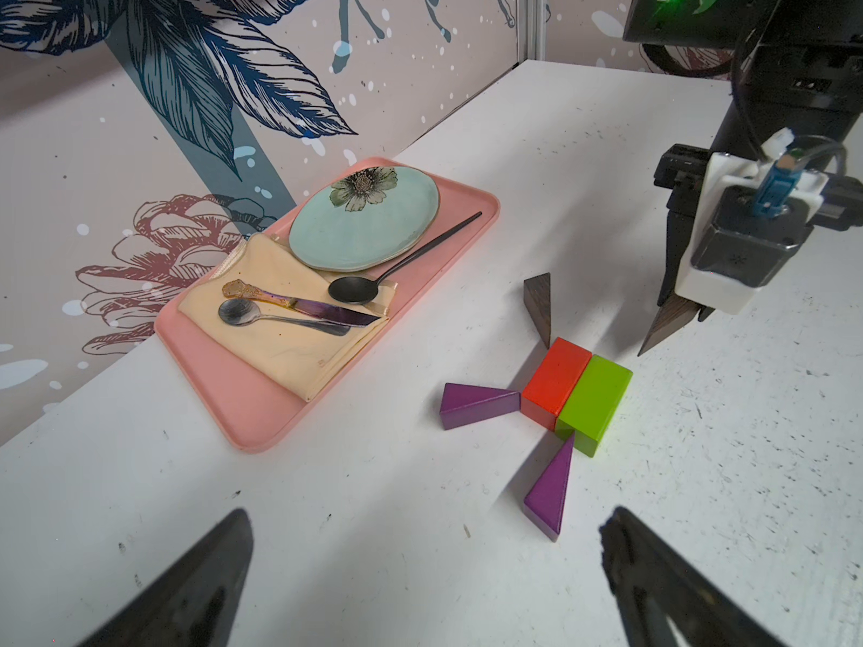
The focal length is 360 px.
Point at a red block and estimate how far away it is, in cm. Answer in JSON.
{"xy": [566, 360], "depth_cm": 28.3}
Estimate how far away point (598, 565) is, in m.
0.228
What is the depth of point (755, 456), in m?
0.246
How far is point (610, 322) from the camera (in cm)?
33.0
